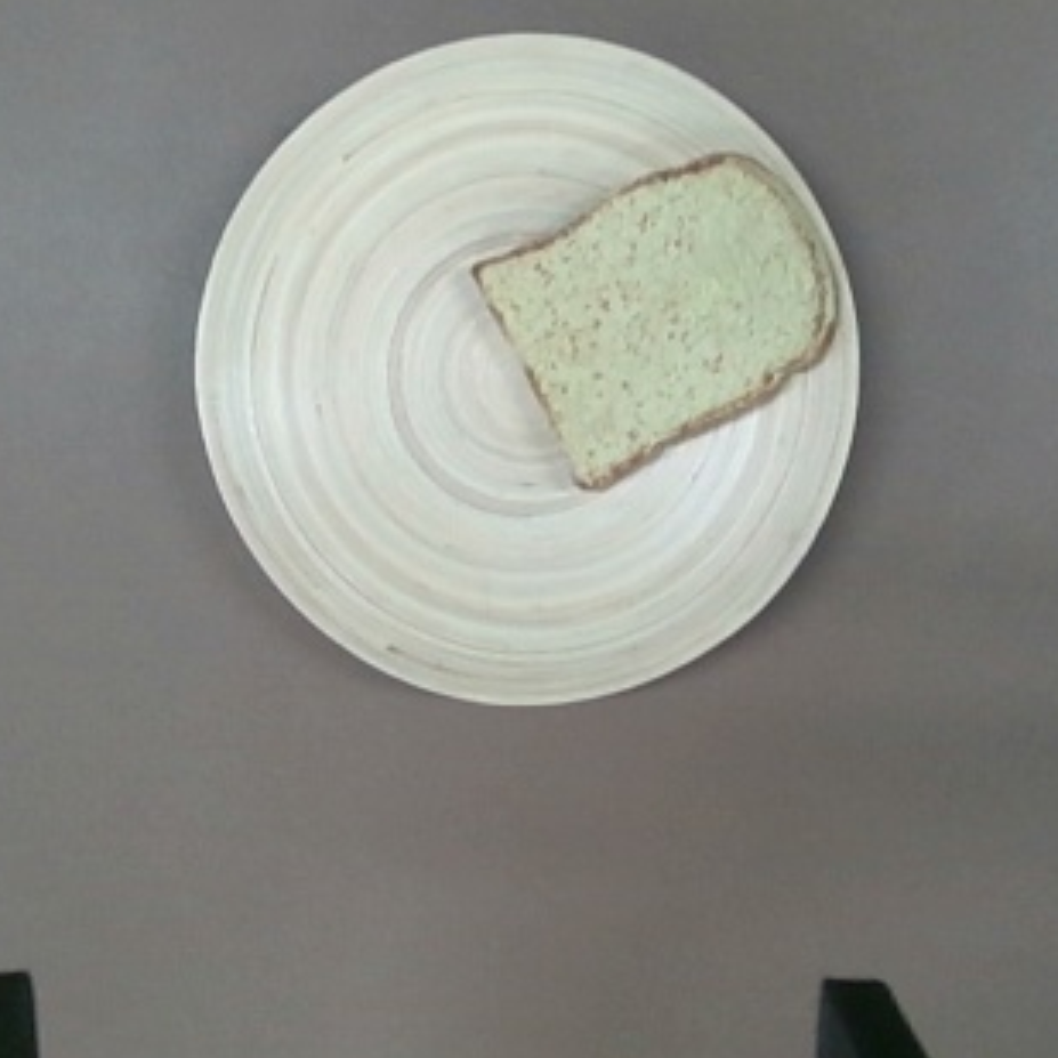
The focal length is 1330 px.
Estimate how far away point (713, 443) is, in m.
0.618
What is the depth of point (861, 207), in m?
0.626
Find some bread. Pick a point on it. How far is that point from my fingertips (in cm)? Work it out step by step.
Where the fingertips would meet: pixel (427, 1057), depth ≈ 16.4 cm
Bread: pixel (662, 316), depth ≈ 59.7 cm
Forward = object depth − fingertip depth = 59.7 − 16.4 = 43.3 cm
Right of the fingertips ≈ 7.9 cm
Down from the fingertips ≈ -17.0 cm
Total distance = √(forward² + right² + down²) = √(43.3² + 7.9² + (-17.0)²) = 47.2 cm
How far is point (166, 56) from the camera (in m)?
0.631
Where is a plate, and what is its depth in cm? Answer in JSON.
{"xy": [381, 446], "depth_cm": 63.8}
